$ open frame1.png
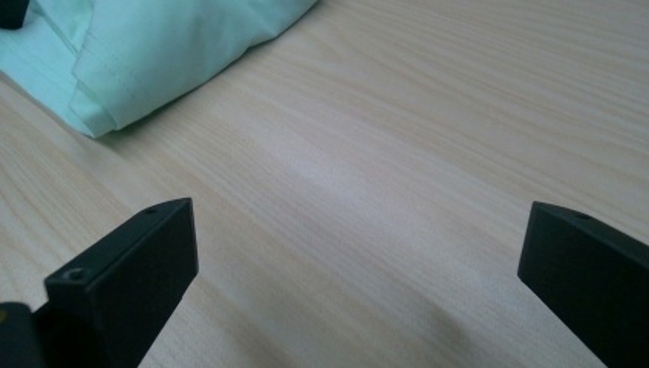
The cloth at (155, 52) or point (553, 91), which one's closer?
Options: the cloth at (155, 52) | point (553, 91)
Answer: the cloth at (155, 52)
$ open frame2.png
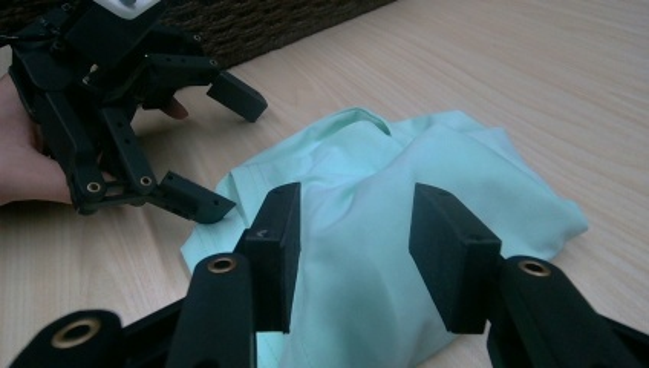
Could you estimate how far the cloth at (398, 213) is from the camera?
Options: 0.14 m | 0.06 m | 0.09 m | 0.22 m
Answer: 0.14 m
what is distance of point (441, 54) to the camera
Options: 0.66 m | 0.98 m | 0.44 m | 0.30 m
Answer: 0.30 m
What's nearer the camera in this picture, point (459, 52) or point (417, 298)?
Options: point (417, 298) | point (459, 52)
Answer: point (417, 298)
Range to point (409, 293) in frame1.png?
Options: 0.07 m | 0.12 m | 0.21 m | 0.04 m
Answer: 0.12 m
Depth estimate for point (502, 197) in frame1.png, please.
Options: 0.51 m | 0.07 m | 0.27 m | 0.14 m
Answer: 0.14 m
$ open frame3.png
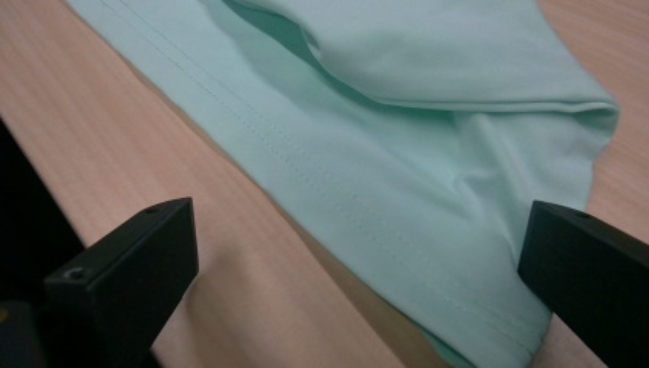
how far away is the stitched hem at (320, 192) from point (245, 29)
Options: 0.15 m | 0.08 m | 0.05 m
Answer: 0.08 m
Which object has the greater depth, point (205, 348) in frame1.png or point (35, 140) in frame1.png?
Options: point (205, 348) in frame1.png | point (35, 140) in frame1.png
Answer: point (35, 140) in frame1.png
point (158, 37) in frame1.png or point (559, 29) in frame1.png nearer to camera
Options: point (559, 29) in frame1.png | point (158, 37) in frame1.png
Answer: point (158, 37) in frame1.png
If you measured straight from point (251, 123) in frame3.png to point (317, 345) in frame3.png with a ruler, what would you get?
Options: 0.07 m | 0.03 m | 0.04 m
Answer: 0.07 m
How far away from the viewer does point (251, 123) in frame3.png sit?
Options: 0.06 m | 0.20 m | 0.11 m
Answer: 0.11 m
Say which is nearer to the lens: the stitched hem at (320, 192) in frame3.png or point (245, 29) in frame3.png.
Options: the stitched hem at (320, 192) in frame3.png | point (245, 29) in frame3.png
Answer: the stitched hem at (320, 192) in frame3.png
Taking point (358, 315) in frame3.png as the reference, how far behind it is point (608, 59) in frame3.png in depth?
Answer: 0.04 m
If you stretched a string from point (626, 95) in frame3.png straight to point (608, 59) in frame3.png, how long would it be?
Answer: 0.02 m
